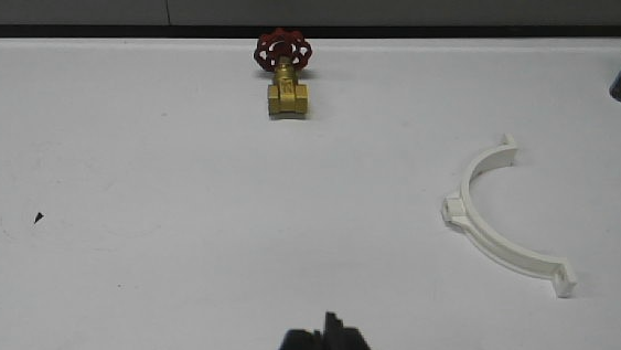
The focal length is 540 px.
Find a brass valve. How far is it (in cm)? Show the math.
Location: (284, 52)
Edges: (282, 30), (282, 112)
Size in pixels = 112 - 30 = 82 px
Real size ≈ 7.2 cm
Distance from the camera = focal length × real size / size in pixels = 540 × 7.2 / 82 = 47.4 cm
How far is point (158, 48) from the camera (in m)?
0.533
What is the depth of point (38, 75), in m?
0.494
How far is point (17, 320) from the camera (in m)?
0.345
